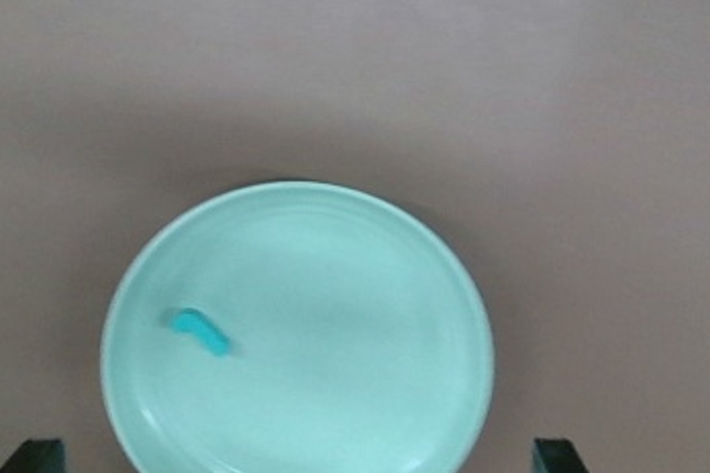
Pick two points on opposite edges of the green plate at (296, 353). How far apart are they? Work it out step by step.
True size ≈ 19.8 cm
Edges: (103, 363), (492, 363)
Size in pixels = 492 − 103 = 389 px
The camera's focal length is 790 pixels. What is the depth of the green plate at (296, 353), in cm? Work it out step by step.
Depth = focal length × true size ÷ size in pixels = 790 × 19.8 ÷ 389 = 40.2 cm
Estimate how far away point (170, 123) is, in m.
0.406
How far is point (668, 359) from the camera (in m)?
0.436
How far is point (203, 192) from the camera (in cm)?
41.2
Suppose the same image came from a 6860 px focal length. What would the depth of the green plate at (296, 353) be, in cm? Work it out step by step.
Depth = focal length × true size ÷ size in pixels = 6860 × 19.8 ÷ 389 = 349.2 cm
